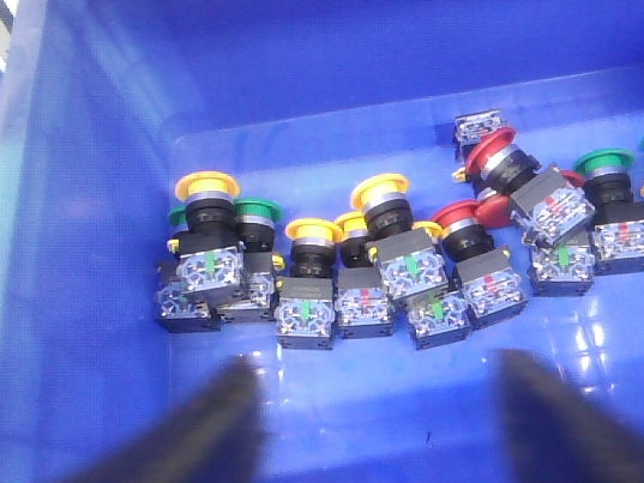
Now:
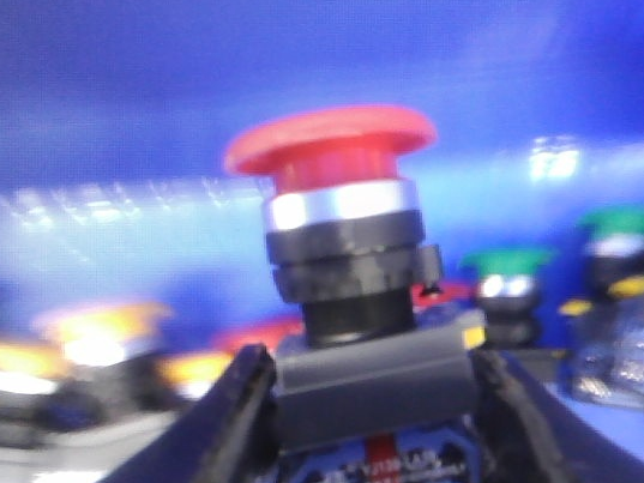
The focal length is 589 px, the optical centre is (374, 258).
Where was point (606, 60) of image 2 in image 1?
[641, 49]
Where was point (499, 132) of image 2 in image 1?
[578, 101]
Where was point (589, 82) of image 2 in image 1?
[631, 68]
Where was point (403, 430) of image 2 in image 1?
on the gripper
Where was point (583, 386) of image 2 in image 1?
out of view
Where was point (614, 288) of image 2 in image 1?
out of view
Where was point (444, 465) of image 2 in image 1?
on the gripper
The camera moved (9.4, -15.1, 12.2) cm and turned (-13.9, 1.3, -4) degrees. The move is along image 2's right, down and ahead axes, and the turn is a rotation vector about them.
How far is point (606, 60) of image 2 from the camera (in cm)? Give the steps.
Match in image 1: (641, 49)
Lens distortion: small
With the camera's turn undone = (641, 49) rotated by (13.9, -1.3, 4) degrees = (678, -105)
Parallax in y = -105 − 60 = -165 px
Pixels from centre = -105 − 258 = -363 px
Depth = (focal length × move down − pixels from centre × move ahead) ÷ parallax = (589 × (-15.1) − (-363) × 12.2) ÷ (-165) = (-8893.9 − (-4428.6)) ÷ (-165) = -4465.3 ÷ (-165) = 27.1 cm
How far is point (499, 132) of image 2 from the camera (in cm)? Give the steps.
Match in image 1: (578, 101)
Lens distortion: small
With the camera's turn undone = (578, 101) rotated by (13.9, -1.3, 4) degrees = (599, -48)
Parallax in y = -48 − 132 = -180 px
Pixels from centre = -48 − 258 = -306 px
Depth = (focal length × move down − pixels from centre × move ahead) ÷ parallax = (589 × (-15.1) − (-306) × 12.2) ÷ (-180) = (-8893.9 − (-3733.2)) ÷ (-180) = -5160.7 ÷ (-180) = 28.7 cm
